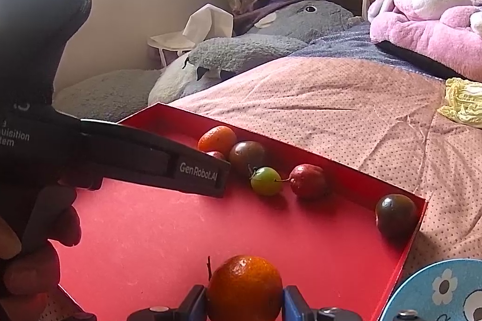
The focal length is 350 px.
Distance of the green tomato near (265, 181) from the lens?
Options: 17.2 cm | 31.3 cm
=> 31.3 cm
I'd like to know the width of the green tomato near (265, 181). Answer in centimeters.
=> 2.8 cm
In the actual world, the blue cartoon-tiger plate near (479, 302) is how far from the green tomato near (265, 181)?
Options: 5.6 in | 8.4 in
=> 8.4 in
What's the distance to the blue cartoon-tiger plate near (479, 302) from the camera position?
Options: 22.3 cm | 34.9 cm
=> 22.3 cm
